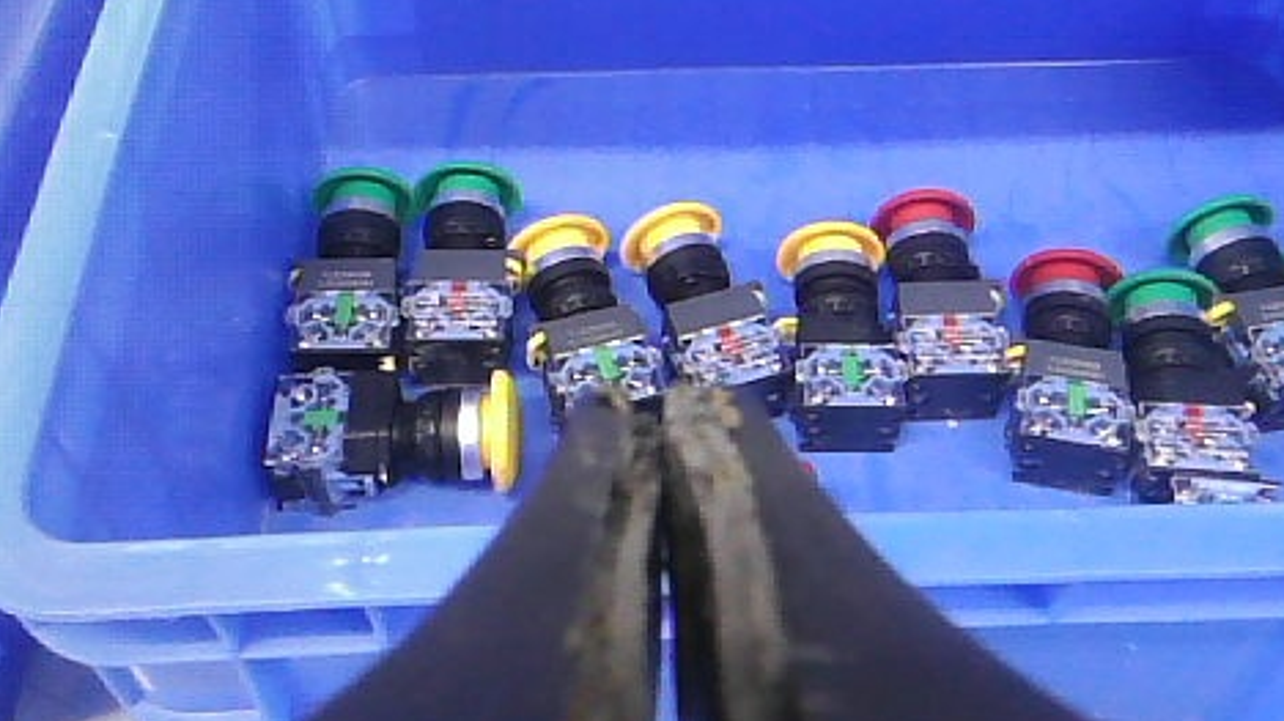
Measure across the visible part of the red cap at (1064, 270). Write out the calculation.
True size ≈ 3.4 cm
Edges: (1014, 278), (1117, 263)
Size in the image = √((1117 - 1014)² + (278 - 263)²) = 104 px
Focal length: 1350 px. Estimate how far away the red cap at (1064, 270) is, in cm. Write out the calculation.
Distance from the camera = focal length · true size / size in the image = 1350 · 3.4 / 104 = 44.1 cm
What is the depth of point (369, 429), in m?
0.413
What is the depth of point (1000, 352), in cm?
44.3
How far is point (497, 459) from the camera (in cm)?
41.6
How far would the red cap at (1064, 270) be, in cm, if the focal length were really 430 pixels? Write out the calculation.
Distance from the camera = focal length · true size / size in the image = 430 · 3.4 / 104 = 14.1 cm
